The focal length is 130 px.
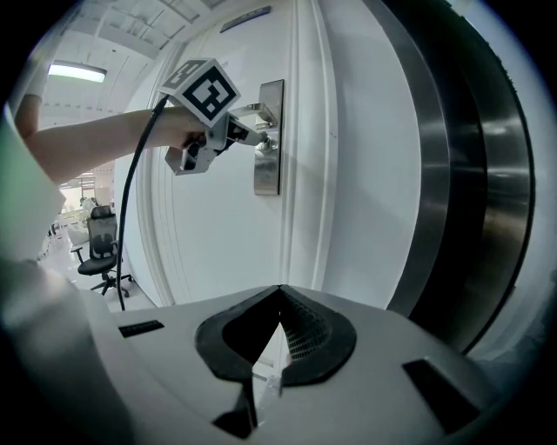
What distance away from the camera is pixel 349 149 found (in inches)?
8.57

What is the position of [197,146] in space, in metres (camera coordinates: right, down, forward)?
(-0.120, -0.110, 0.162)

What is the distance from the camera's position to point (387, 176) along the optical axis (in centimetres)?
20.2

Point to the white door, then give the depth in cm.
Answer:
[218,227], 40.4 cm

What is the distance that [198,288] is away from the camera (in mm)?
530

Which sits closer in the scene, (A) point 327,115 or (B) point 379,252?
(A) point 327,115

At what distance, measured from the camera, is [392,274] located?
222 mm

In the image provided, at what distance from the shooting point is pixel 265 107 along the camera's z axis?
0.235m

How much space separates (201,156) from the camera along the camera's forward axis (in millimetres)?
178

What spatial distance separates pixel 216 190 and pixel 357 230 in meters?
0.396

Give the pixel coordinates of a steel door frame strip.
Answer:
[435, 174]

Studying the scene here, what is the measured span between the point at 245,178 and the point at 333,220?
244mm

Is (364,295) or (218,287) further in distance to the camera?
(218,287)

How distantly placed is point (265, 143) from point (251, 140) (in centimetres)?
8.4

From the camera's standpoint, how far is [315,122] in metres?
0.214

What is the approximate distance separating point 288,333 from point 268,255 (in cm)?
27.0

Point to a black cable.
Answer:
(123, 221)

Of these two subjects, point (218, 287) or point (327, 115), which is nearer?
point (327, 115)

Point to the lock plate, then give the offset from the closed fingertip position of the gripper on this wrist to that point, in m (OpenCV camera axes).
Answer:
(269,178), offset (-0.016, -0.155, 0.203)

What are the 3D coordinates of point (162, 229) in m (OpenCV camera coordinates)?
(-0.627, 0.046, 0.572)

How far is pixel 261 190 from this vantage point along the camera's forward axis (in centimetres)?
32.4
